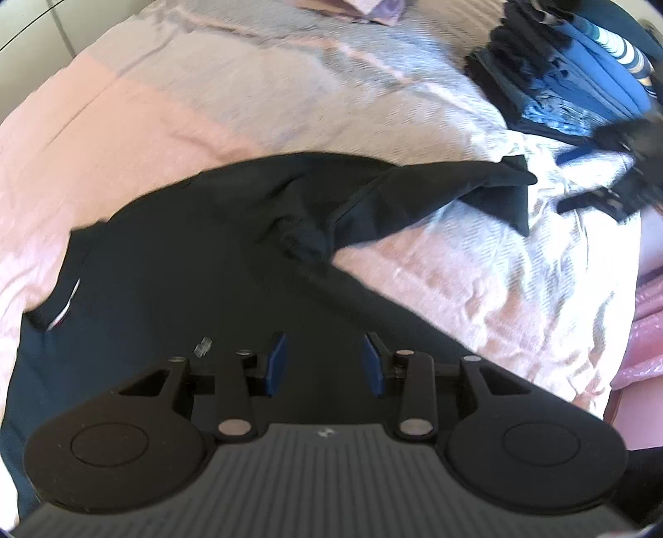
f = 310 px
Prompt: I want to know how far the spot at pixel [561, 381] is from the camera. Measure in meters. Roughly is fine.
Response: It's roughly 0.26 m from the lens.

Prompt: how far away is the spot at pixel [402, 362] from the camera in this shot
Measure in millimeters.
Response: That's 102 mm.

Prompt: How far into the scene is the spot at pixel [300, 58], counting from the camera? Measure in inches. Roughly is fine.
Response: It's roughly 17 in from the lens.

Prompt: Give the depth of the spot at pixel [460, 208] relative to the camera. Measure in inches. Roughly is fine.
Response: Depth: 13 in.

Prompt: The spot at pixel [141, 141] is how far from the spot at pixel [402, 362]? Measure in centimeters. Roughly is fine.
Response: They're about 45 cm apart.

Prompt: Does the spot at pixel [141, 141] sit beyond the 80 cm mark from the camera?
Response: No.

